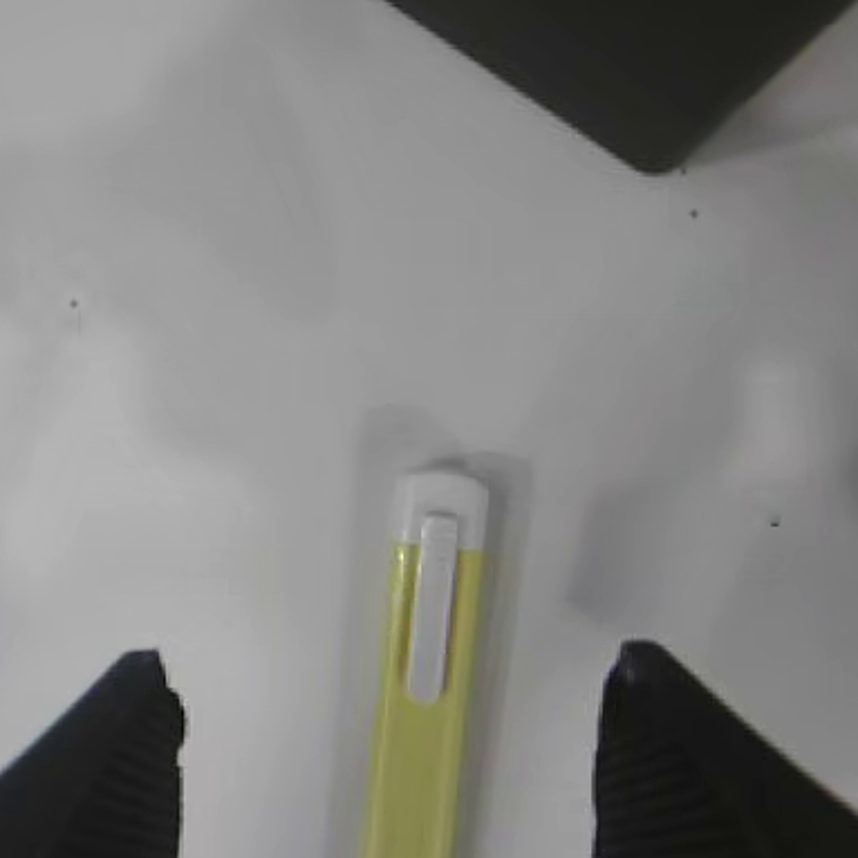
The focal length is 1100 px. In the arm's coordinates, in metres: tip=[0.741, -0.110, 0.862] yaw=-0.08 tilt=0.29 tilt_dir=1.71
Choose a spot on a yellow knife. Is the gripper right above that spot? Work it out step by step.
Yellow knife: at (420, 847)
Going straight down, the gripper lands at: (395, 555)
Gap right in the image ≈ 0.004 m
Gap up in the image ≈ -0.048 m
Image right, in the arm's axes = (cos(yaw), sin(yaw)) = (cos(-0.08), sin(-0.08)) = (0.997, -0.080)
Image up, in the arm's axes = (-sin(yaw), cos(yaw)) = (0.080, 0.997)
Move = gap right × image right + gap up × image up = 0.004 × (0.997, -0.080) + (-0.048) × (0.080, 0.997) = (0.000, -0.048) m
Goal = tip + move = (0.741, -0.110) + (0.000, -0.048) = (0.741, -0.158) m
Length of the move = √(0.000² + (-0.048)²) = 0.048 m
Lined up (within 0.02 m)? 0.048 ≥ 0.02, so no
